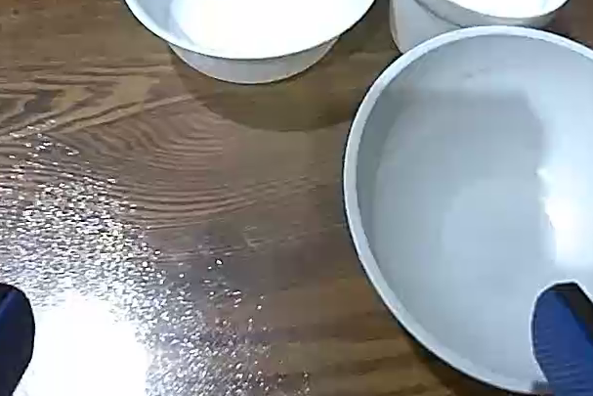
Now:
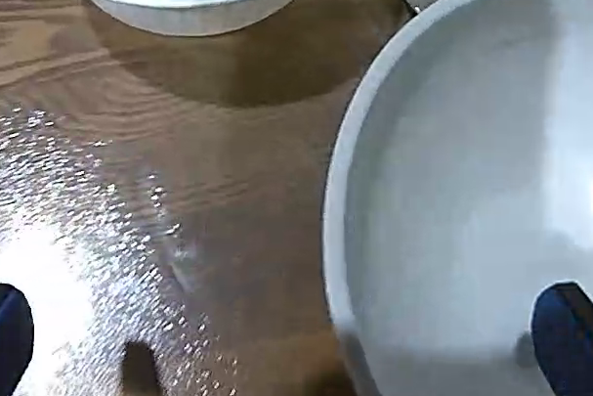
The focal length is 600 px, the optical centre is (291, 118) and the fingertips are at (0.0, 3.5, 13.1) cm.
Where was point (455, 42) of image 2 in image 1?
[429, 75]
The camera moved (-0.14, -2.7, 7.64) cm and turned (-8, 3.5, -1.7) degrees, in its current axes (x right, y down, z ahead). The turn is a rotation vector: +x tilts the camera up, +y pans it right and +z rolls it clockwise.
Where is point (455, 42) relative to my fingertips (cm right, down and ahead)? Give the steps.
Match in image 1: (429, 75)
Lens distortion: small
Corrected for the turn = (429, 75) rotated by (8, -3.5, 1.7) degrees = (396, -6)
Parallax in x = 396 − 455 = -59 px
Pixels from centre = 396 − 291 = 105 px
Depth = (focal length × move right − pixels from centre × move ahead) ÷ parallax = (600 × (-0.14) − 105 × 7.64) ÷ (-59) = (-84 − 802.2) ÷ (-59) = -886.2 ÷ (-59) = 15.0 cm
Right of the camera = (x − centre x) × depth ÷ focal length = (455 − 291) × 15.0 ÷ 600 = 4.1 cm
Down from the camera = (y − centre y) × depth ÷ focal length = (42 − 118) × 15.0 ÷ 600 = -1.9 cm
From the fingertips = (right, down, depth) − fingertips = (4.1, -1.9, 15.0) − (0.0, 3.5, 13.1) = (4.1, -5.4, 1.9) cm
Between the fingers? no
